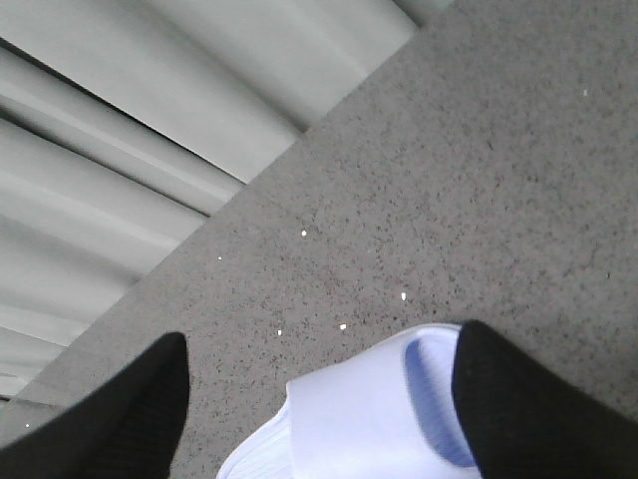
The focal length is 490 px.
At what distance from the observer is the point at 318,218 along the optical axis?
458 millimetres

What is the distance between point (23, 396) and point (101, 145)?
55.0 cm

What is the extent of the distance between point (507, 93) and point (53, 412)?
729 mm

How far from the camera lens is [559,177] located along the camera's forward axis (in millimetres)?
299

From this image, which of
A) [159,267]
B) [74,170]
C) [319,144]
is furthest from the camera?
[159,267]

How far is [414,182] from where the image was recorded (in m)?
0.388

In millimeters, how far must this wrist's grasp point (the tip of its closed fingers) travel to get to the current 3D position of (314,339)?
278

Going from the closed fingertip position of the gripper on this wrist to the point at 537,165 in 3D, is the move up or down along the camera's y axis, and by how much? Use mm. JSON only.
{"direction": "up", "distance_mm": 73}

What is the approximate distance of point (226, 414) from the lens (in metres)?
0.426

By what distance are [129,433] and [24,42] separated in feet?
1.548

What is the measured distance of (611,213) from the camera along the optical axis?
26.7cm

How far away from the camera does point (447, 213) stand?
0.349 meters

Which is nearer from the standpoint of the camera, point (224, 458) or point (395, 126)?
point (224, 458)

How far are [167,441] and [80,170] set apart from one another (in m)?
0.528

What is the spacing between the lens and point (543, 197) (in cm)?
30.0

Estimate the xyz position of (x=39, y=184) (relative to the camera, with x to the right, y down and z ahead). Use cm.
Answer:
(-31.7, -5.0, 55.2)

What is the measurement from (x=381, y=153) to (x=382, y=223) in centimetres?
7.5

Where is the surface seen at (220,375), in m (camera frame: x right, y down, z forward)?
(-0.095, 0.137, 0.458)

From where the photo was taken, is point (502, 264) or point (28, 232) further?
point (28, 232)

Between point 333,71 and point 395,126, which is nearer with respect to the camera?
point 395,126

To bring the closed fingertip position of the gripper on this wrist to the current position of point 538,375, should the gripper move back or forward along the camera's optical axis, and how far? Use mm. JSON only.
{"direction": "back", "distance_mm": 30}

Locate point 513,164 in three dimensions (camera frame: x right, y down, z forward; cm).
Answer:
(12.8, -4.3, 32.7)

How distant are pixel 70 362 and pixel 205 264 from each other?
13.52 inches

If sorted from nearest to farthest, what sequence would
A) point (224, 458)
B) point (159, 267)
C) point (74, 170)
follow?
point (224, 458) < point (74, 170) < point (159, 267)

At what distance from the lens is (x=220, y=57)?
51.3cm

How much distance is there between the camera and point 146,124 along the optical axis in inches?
20.39

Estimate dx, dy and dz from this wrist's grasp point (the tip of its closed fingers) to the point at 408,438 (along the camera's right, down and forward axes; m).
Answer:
(0.042, 0.073, 0.128)
